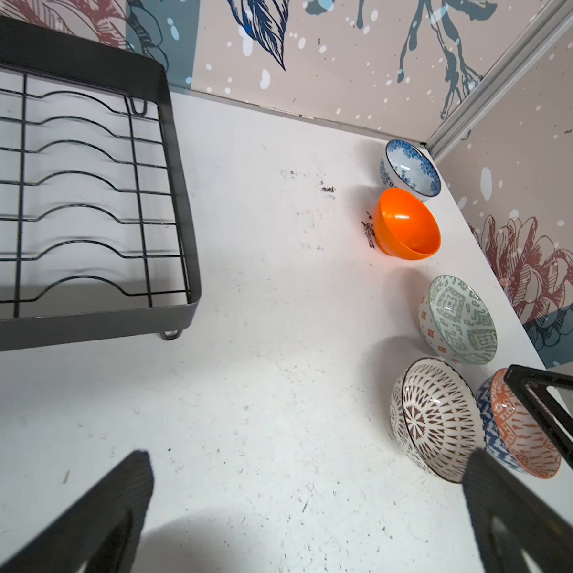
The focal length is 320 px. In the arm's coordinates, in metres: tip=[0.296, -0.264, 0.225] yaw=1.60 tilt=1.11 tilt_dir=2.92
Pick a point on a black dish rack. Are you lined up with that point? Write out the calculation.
Black dish rack: at (22, 239)
Going straight down, the gripper lands at: (182, 490)
Offset right in the picture ~ -0.167 m
Offset up in the picture ~ 0.166 m
Picture right, in the arm's axes = (cos(yaw), sin(yaw)) = (cos(1.60), sin(1.60)) = (-0.029, 1.000)
Picture up, in the arm's axes = (-sin(yaw), cos(yaw)) = (-1.000, -0.029)
Move = offset right * picture right + offset up * picture up = -0.167 * (-0.029, 1.000) + 0.166 * (-1.000, -0.029) = (-0.161, -0.172) m
Target = tip + move = (0.296, -0.264) + (-0.161, -0.172) = (0.135, -0.436) m
Length of the move = sqrt((-0.161)**2 + (-0.172)**2) = 0.236 m
Lined up (within 0.02 m)? 0.236 >= 0.02, so no
